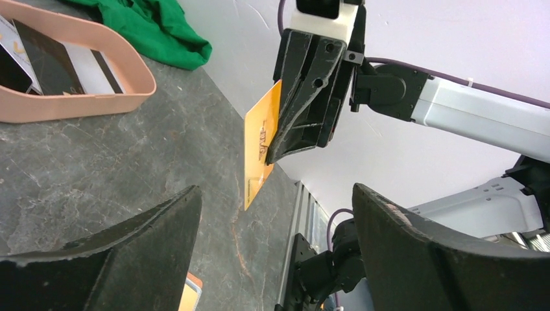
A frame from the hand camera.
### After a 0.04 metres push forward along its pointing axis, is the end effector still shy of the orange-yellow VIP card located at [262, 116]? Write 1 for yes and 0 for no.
1

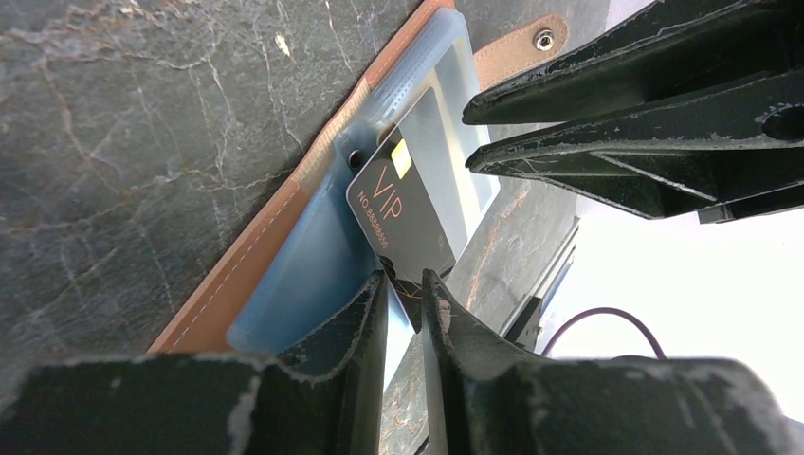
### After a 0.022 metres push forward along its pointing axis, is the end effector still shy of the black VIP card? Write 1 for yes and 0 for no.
0

